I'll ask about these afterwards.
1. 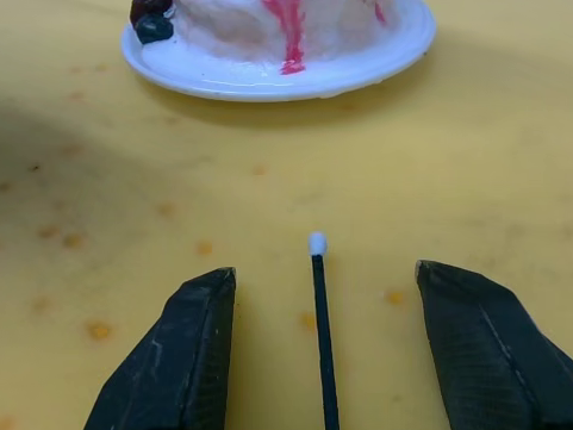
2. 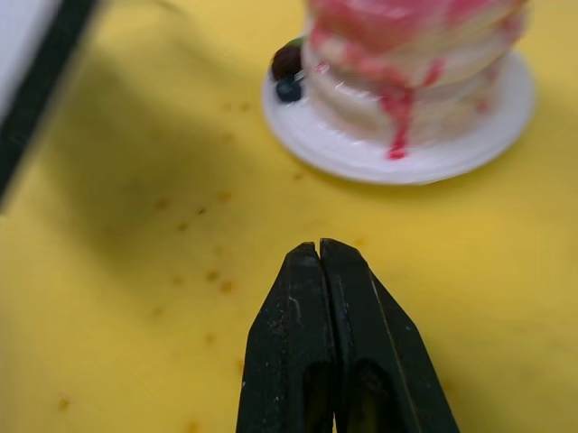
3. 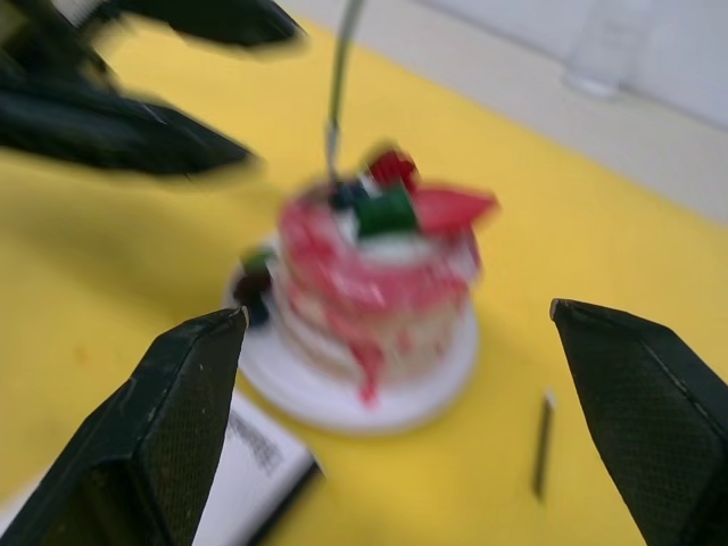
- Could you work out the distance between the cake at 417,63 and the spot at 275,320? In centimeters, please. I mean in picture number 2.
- ~9.4 cm
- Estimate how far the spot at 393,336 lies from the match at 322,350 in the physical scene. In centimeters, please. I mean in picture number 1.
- ~1.6 cm
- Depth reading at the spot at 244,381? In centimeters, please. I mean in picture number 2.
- ~5.8 cm
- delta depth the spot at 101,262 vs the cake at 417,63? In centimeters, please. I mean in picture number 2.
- ~3.7 cm
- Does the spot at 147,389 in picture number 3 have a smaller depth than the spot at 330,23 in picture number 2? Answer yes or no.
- Yes
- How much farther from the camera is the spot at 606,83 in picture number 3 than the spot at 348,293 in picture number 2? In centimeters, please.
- 47.0 cm
